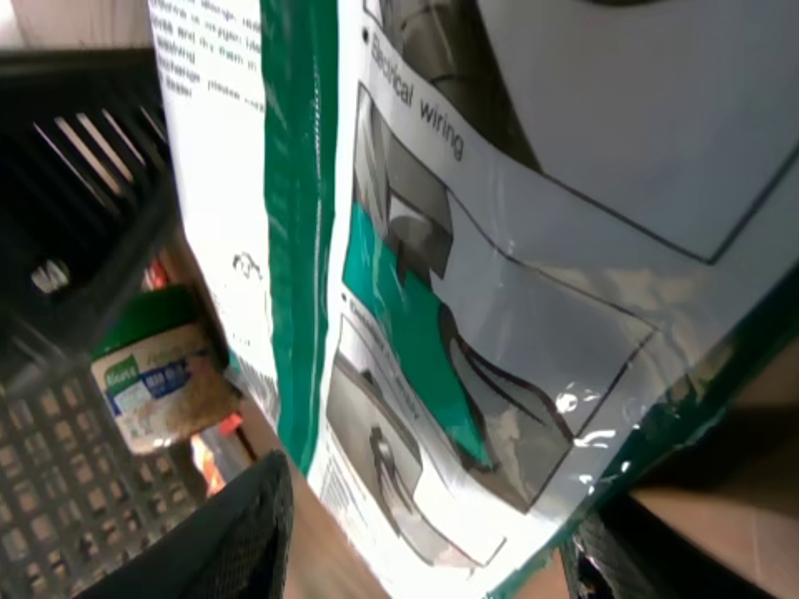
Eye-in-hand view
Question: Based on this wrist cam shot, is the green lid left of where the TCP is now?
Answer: Yep

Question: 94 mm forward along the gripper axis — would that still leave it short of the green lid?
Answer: Yep

